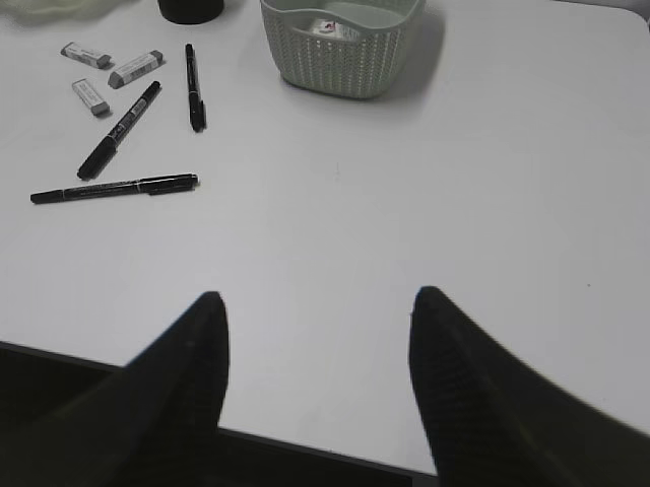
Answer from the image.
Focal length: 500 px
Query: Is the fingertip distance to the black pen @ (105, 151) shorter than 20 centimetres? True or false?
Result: false
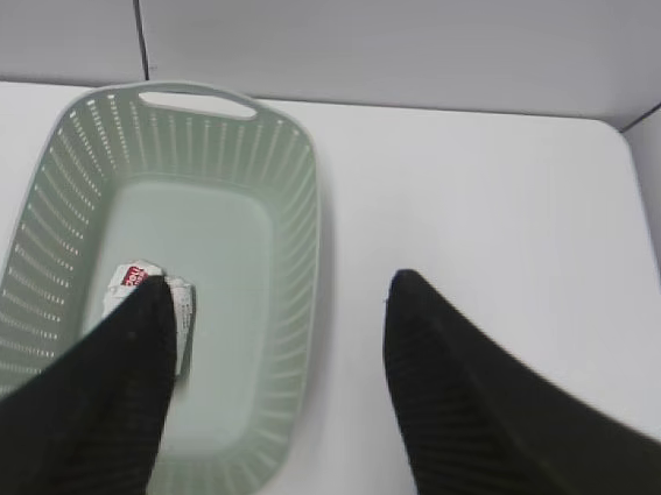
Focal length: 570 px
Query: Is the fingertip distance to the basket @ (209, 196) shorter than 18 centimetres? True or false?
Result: false
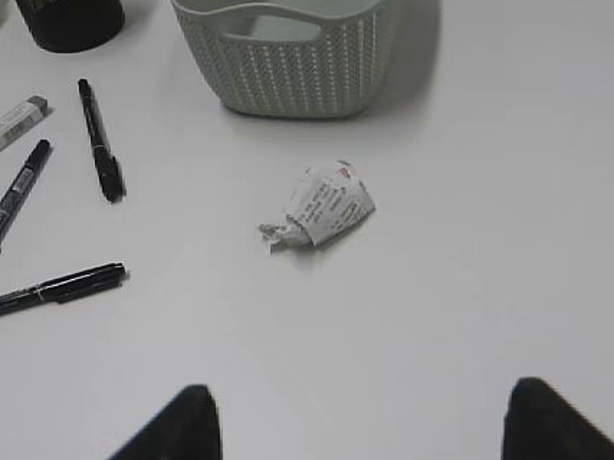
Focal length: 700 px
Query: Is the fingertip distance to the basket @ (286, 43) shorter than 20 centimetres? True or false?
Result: false
